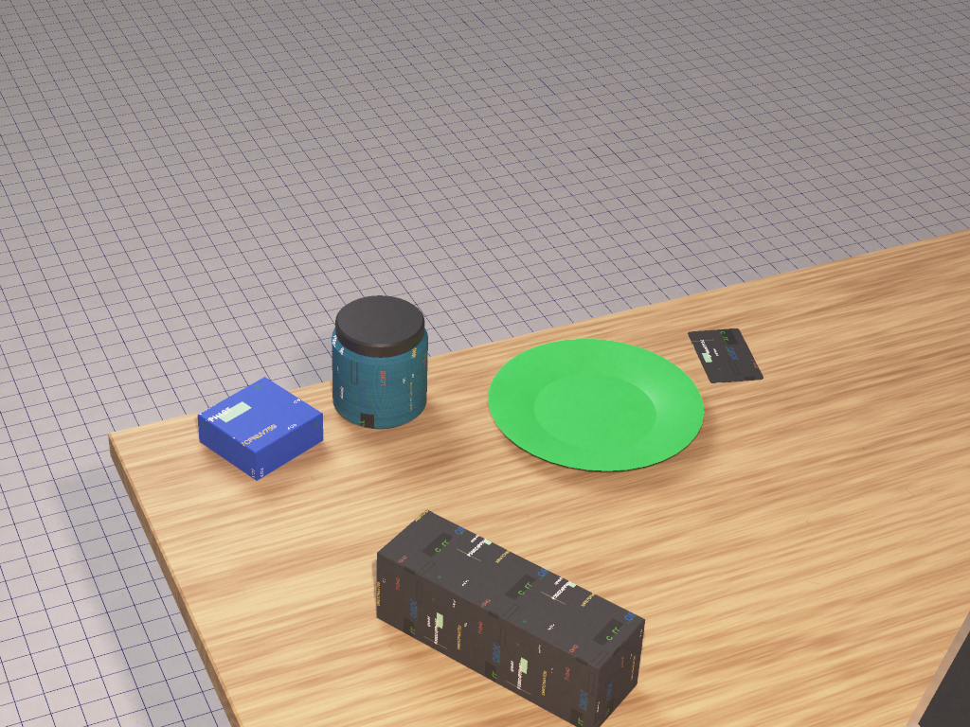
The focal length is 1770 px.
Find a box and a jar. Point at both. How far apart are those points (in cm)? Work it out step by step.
Box: at (510, 620), depth ~ 133.3 cm
Jar: at (380, 362), depth ~ 157.9 cm
Difference across the image ~ 22.5 cm
Depth difference = 157.9 - 133.3 = 24.6 cm
Total distance = sqrt(difference across the image**2 + depth difference**2) = sqrt(22.5**2 + 24.6**2) = 33.3 cm
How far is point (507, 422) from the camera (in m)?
1.622
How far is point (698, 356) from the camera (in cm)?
173.9
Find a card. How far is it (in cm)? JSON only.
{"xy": [725, 356], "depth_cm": 174.0}
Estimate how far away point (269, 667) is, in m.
1.383
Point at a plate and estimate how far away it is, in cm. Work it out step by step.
Position in the image: (596, 404)
Edge pixels: (488, 399), (703, 410)
Apparent size = sqrt((703 - 488)**2 + (410 - 399)**2) = 215 px
Real size ~ 20.0 cm
Depth = focal length * real size / apparent size = 1770 * 20.0 / 215 = 164.7 cm
